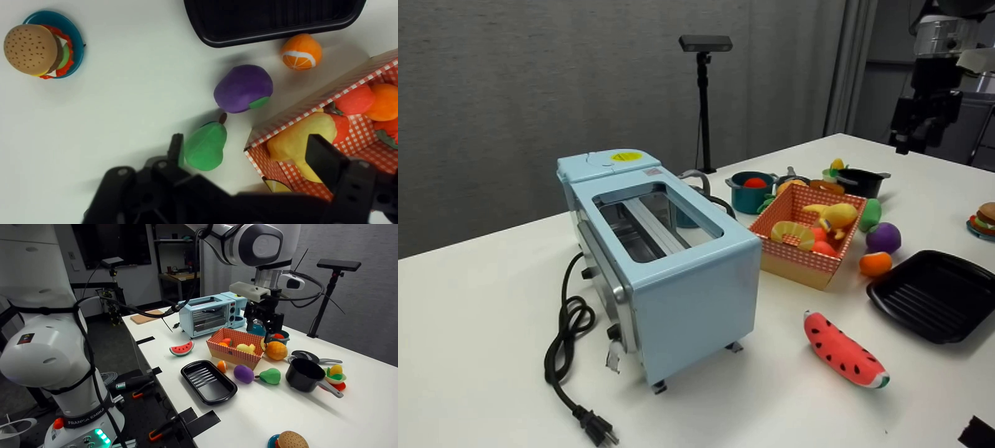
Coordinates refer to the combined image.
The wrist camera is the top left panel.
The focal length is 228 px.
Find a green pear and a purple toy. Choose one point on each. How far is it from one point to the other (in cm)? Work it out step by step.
Green pear: pixel (207, 145), depth ≈ 33.7 cm
Purple toy: pixel (244, 89), depth ≈ 31.4 cm
Difference in the image plane ≈ 9.6 cm
Depth difference = 33.7 - 31.4 = 2.3 cm
Distance = √(difference in the image plane² + depth difference²) = √(9.6² + 2.3²) = 9.9 cm
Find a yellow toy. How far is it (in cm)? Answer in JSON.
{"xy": [289, 145], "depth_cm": 30.8}
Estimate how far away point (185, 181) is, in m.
0.095
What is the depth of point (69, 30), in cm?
34.1
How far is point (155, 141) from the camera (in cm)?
39.8
